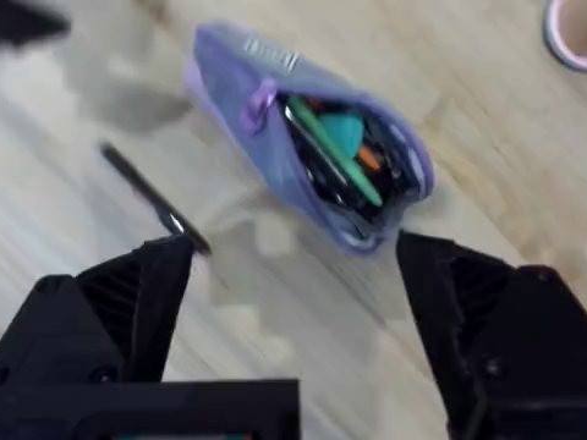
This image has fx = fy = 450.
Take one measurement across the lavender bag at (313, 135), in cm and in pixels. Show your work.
Physical size ≈ 20.7 cm
Edge pixels: (195, 42), (405, 208)
Size in the image = √((405 - 195)² + (208 - 42)²) = 268 px
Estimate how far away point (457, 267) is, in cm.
15.5
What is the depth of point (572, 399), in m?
0.10
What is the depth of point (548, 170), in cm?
40.0
